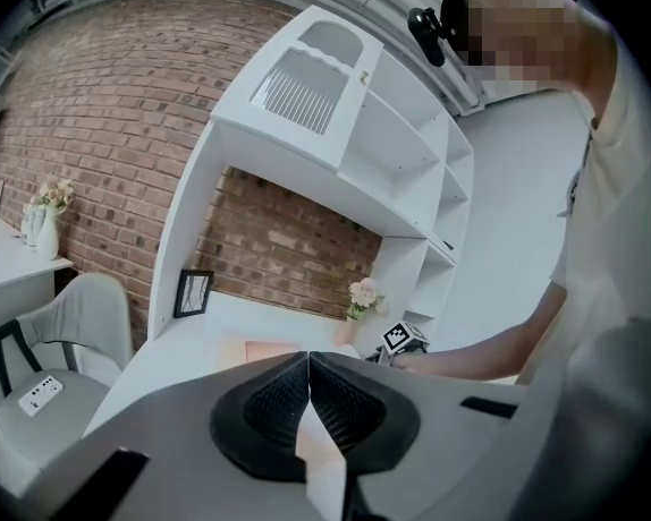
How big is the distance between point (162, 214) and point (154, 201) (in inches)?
2.53

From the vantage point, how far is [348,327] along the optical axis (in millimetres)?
666

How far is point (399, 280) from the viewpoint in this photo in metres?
0.632

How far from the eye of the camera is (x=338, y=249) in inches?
31.05

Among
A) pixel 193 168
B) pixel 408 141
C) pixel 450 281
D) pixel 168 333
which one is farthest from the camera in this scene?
pixel 450 281

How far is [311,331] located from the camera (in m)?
0.690

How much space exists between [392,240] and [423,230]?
0.171 metres

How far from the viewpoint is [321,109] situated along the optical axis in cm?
34.7

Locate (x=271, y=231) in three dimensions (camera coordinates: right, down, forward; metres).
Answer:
(-0.211, -0.116, 0.649)

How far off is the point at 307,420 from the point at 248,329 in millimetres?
378

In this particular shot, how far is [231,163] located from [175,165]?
0.247 m

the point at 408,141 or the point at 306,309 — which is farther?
the point at 306,309

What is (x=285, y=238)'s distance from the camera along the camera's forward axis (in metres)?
0.676

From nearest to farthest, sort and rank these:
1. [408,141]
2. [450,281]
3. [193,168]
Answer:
[193,168]
[408,141]
[450,281]

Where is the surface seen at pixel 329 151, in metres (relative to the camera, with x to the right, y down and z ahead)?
(0.013, -0.251, 0.357)

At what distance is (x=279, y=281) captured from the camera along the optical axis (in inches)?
27.24

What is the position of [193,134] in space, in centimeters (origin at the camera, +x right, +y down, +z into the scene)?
(-48.8, -49.5, 45.8)

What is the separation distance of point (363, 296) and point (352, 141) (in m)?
0.640

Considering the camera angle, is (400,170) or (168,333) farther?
(400,170)

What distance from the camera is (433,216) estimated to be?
1.902 feet

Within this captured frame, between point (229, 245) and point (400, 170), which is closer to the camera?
point (229, 245)

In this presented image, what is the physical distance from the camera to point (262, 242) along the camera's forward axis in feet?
2.101

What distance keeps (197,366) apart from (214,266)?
394mm
